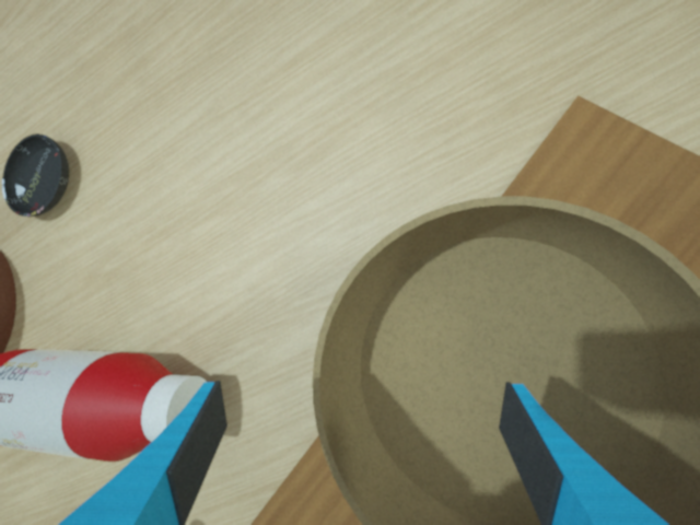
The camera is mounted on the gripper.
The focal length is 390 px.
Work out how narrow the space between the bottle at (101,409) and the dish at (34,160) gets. about 8 centimeters
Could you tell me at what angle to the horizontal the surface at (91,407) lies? about 30 deg
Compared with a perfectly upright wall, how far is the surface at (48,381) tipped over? about 55 deg
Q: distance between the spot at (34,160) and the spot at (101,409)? about 19 centimeters
